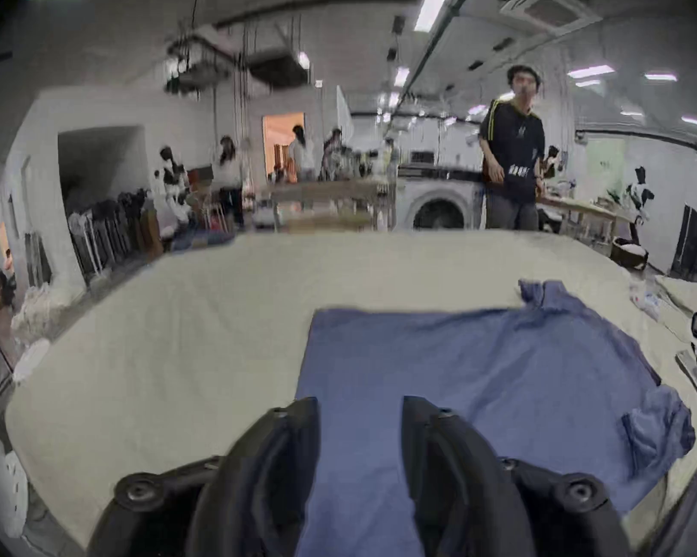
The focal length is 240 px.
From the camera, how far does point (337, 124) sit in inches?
213.61

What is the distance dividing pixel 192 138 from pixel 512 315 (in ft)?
21.074

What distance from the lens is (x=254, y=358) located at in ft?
1.161

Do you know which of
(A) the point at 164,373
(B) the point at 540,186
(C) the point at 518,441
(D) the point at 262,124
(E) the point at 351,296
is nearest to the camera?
(C) the point at 518,441

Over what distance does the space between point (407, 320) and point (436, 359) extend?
100 mm

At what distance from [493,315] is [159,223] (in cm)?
526.6

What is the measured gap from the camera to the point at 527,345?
34.4 cm

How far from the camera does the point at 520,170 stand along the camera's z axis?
114.9cm

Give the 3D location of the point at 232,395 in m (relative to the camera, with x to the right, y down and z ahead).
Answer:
(-0.162, 0.160, 0.287)

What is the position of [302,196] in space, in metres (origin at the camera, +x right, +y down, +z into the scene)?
(-0.309, -0.557, 1.579)

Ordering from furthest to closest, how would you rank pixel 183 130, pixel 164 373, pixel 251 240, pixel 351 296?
pixel 183 130
pixel 251 240
pixel 351 296
pixel 164 373

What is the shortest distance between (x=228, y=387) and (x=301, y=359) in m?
0.118

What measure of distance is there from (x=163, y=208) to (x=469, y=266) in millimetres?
5049

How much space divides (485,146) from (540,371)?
140.0cm

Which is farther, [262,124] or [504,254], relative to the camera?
[262,124]

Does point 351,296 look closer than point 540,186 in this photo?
Yes

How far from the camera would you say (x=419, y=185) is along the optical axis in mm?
1389

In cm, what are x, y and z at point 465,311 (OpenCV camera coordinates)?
(23.0, 6.3, 44.5)

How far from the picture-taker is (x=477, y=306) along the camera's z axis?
0.461m

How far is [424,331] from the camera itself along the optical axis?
1.318ft

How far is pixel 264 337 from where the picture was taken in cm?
40.0

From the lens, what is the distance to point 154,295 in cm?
53.9

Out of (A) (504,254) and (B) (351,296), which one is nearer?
(B) (351,296)
